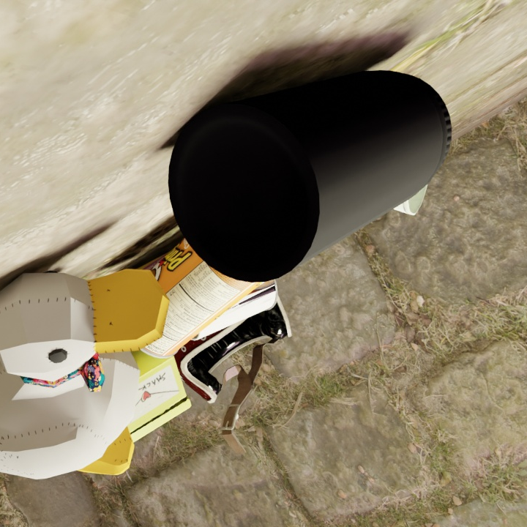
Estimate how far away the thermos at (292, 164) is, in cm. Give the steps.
Edges: (170, 205), (451, 139)
Actual span parallel to the image plane ≈ 16.5 cm
Apparent span = √((451 − 170)² + (205 − 139)²) = 289 px
Focal length ≈ 670 px
Distance from the camera = focal length × actual span ÷ apparent span = 670 × 16.5 ÷ 289 = 38.3 cm
